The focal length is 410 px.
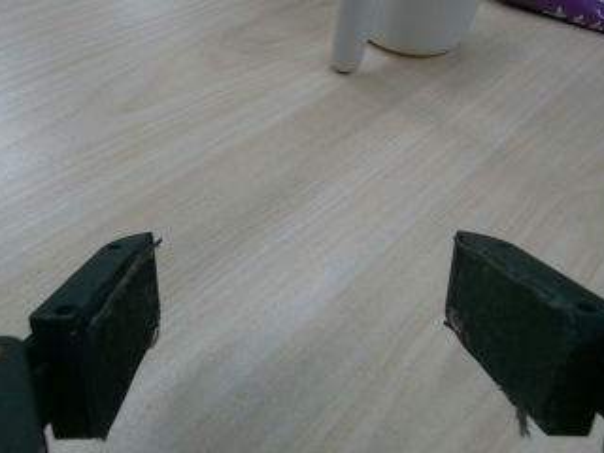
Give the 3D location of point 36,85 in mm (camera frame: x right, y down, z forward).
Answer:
(-132, -70, 194)

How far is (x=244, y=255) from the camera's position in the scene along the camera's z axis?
15.2 cm

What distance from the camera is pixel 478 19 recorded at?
0.945 ft

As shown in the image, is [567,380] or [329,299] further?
[329,299]

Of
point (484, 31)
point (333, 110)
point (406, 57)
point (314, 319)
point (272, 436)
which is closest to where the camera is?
point (272, 436)

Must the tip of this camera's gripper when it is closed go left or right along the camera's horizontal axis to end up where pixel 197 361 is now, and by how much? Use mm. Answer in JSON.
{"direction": "left", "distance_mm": 34}

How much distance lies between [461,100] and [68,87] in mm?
205

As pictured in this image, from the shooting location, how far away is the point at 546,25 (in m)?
0.294

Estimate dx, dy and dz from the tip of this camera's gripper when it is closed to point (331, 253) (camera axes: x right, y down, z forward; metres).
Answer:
(0.010, 0.003, 0.044)

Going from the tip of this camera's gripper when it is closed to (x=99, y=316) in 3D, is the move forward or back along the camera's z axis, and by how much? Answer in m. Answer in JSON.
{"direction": "back", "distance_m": 0.051}

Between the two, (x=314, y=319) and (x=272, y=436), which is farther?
(x=314, y=319)

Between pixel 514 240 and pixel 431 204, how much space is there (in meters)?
0.035

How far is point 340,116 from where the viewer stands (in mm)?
208

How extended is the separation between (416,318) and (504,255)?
0.217ft

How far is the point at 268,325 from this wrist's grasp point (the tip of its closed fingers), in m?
0.037

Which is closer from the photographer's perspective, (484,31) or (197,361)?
(197,361)

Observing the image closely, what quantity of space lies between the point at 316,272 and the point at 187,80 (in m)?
0.129

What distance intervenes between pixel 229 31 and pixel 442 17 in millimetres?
121

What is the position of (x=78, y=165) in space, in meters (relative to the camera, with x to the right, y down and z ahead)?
(-0.095, -0.026, 0.167)

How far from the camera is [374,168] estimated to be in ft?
0.617

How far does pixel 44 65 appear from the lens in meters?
0.205

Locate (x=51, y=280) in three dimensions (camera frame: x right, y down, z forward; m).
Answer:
(-0.087, 0.019, 0.135)

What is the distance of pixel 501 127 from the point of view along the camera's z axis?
0.218 m

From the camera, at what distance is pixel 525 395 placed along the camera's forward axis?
7.6cm

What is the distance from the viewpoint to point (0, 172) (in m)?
0.160

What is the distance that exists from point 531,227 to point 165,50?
0.205 metres

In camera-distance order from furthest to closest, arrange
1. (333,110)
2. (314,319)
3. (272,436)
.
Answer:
(333,110), (314,319), (272,436)
